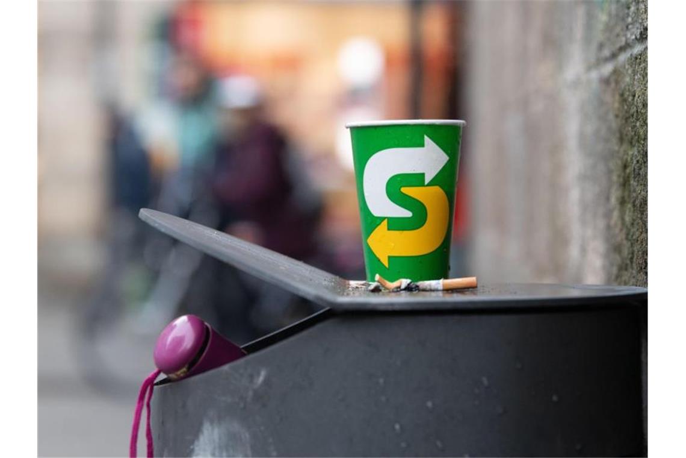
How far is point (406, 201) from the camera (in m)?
2.473
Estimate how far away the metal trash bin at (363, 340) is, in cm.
234.8
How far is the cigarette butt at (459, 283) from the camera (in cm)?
243.4
